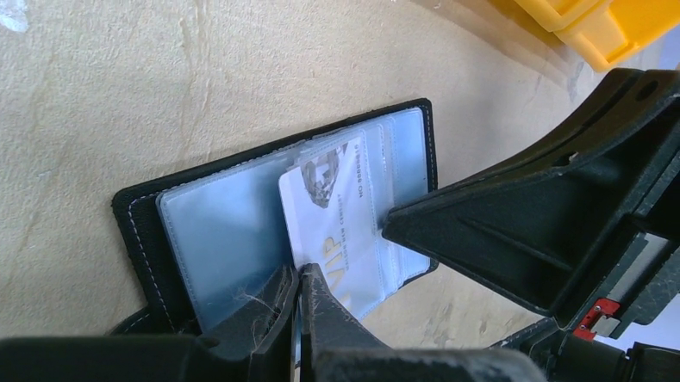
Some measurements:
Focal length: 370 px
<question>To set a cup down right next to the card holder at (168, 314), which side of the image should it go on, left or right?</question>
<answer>left</answer>
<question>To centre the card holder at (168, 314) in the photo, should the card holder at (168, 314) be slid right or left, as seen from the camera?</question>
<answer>right</answer>
